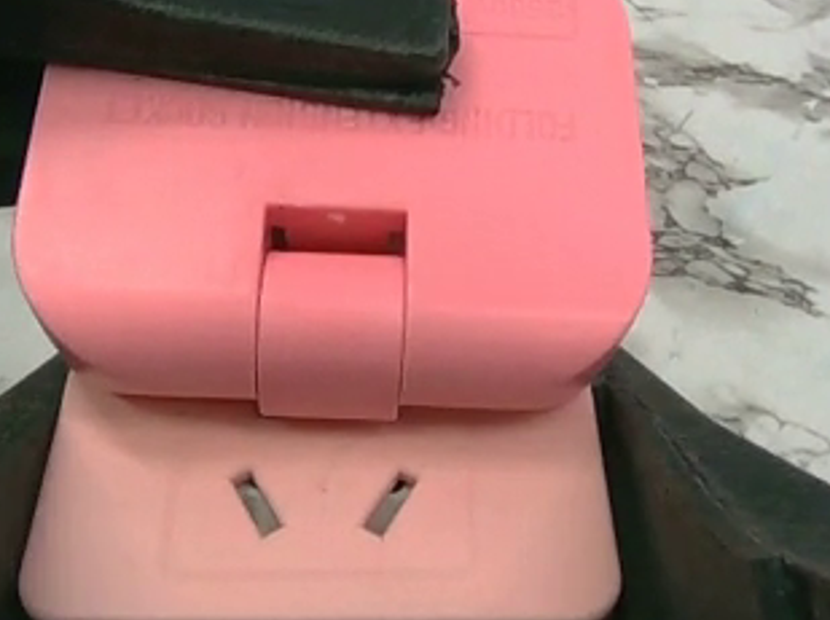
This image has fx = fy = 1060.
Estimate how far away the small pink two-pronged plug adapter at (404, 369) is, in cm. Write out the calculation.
Physical size: about 5.2 cm
Endpoints: (73, 369), (600, 369)
Size in pixels = 600 - 73 = 527 px
Distance = focal length * physical size / size in pixels = 1060 * 5.2 / 527 = 10.5 cm
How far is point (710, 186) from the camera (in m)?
0.37
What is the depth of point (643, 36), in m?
0.42
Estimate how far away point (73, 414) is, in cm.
11.0
